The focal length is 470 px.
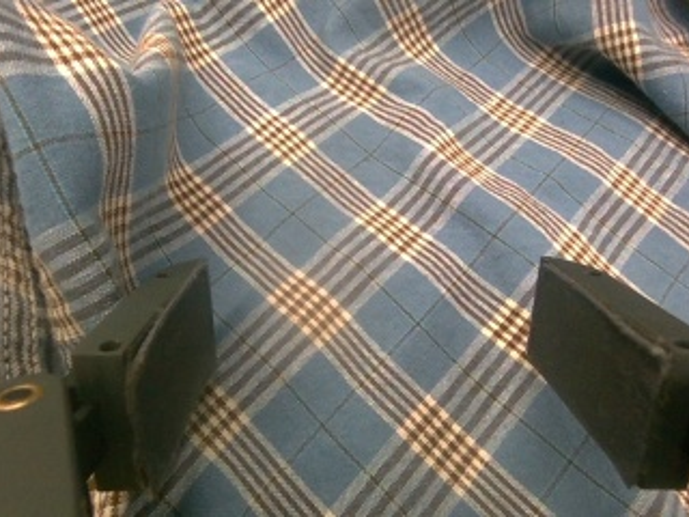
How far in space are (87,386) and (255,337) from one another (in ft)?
0.224

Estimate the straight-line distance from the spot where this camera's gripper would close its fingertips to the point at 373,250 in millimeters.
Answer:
42

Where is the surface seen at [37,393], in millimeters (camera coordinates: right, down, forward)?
(-41, 18, 60)

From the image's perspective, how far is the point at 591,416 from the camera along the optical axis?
8.4 cm

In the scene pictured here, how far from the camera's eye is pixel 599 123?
0.194 meters

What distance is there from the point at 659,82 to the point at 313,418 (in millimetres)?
187

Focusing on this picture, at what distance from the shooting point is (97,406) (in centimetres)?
6.4

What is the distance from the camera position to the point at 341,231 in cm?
15.5

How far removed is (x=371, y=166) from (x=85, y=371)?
126 millimetres

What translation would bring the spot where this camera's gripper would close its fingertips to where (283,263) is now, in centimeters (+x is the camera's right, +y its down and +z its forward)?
(-2.6, -0.5, 3.5)

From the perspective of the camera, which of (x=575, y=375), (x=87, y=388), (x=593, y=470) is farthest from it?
(x=593, y=470)

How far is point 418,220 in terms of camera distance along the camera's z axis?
161 millimetres

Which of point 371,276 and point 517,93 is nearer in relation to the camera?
point 371,276

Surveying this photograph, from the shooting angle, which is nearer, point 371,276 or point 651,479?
point 651,479

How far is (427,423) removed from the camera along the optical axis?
13.1 cm

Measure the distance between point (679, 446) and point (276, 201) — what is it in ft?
0.403

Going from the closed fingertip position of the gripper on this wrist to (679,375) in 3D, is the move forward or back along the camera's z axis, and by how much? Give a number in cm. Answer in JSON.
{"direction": "back", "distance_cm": 4.5}

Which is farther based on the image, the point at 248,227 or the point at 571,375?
the point at 248,227

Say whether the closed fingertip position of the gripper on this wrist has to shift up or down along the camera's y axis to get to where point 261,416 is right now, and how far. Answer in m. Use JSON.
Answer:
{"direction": "down", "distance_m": 0.037}

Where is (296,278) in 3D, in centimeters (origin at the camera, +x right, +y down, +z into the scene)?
(-1.5, 0.6, 14.6)

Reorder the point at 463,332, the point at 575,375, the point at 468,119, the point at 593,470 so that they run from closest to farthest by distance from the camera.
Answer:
the point at 575,375 → the point at 593,470 → the point at 463,332 → the point at 468,119

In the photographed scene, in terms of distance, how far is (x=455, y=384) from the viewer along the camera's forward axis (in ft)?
0.449

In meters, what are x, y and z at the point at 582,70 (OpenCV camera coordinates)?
(0.103, -0.082, 0.206)

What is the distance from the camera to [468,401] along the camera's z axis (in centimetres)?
13.5

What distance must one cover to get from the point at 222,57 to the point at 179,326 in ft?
0.454

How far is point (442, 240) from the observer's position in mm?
159

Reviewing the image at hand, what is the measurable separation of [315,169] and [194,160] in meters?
0.042
